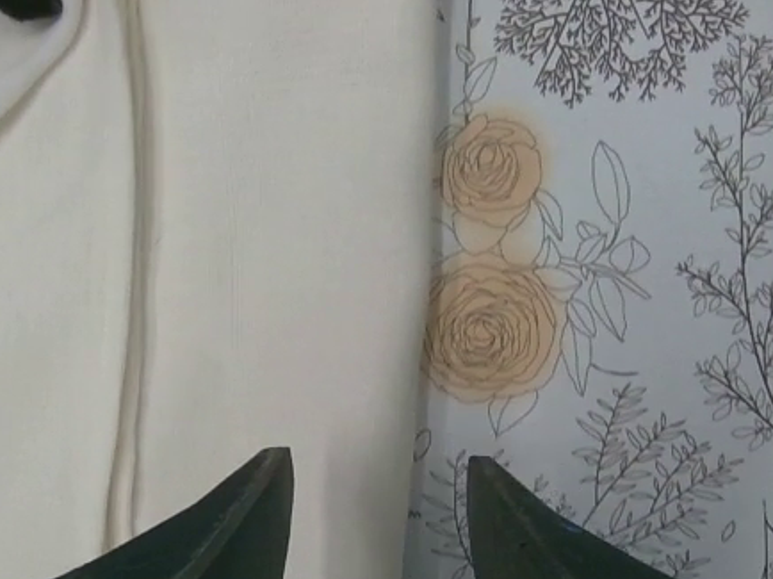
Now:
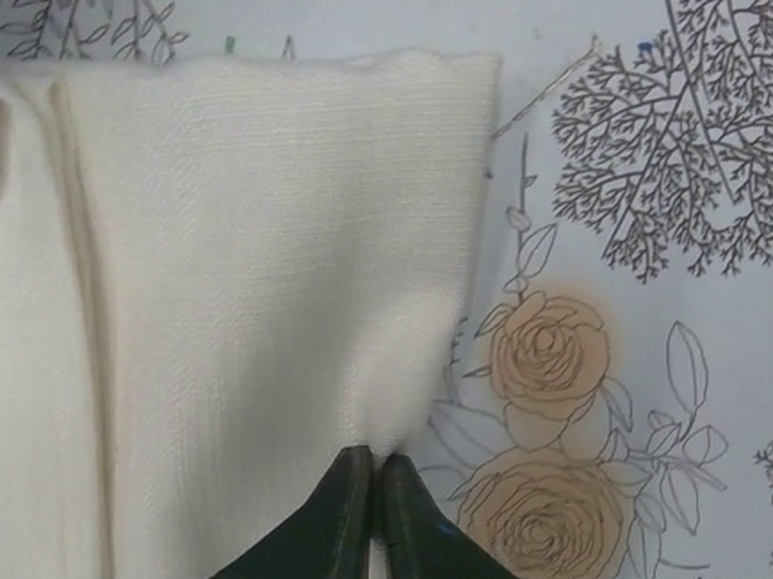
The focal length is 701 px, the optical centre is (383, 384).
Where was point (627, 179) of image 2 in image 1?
[555, 19]
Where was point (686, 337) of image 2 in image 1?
[609, 155]
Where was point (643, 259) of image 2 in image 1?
[570, 86]
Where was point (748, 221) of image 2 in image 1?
[661, 53]
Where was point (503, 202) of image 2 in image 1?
[453, 40]
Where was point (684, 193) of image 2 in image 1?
[604, 29]
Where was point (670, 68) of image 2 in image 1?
out of view
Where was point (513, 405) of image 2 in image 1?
[460, 213]
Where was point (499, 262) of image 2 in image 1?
[449, 90]
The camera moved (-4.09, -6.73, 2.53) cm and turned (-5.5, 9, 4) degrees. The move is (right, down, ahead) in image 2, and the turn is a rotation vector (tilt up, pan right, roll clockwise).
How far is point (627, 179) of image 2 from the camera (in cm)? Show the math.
Match in image 1: (555, 19)
Lens distortion: small
Corrected for the turn = (555, 19) rotated by (5.5, -9, -4) degrees = (419, -69)
Shift in y = -69 - 179 = -248 px
Pixels from centre = -69 - 384 = -453 px
Depth = (focal length * move down - pixels from centre * move ahead) / shift = (701 * (-6.73) - (-453) * 2.53) / (-248) = (-4717.73 - (-1146.09)) / (-248) = -3571.64 / (-248) = 14.4 cm
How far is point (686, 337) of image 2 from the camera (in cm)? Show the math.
Match in image 1: (609, 155)
Lens distortion: small
Corrected for the turn = (609, 155) rotated by (5.5, -9, -4) degrees = (480, 76)
Shift in y = 76 - 337 = -261 px
Pixels from centre = 76 - 384 = -308 px
Depth = (focal length * move down - pixels from centre * move ahead) / shift = (701 * (-6.73) - (-308) * 2.53) / (-261) = (-4717.73 - (-779.24)) / (-261) = -3938.49 / (-261) = 15.1 cm
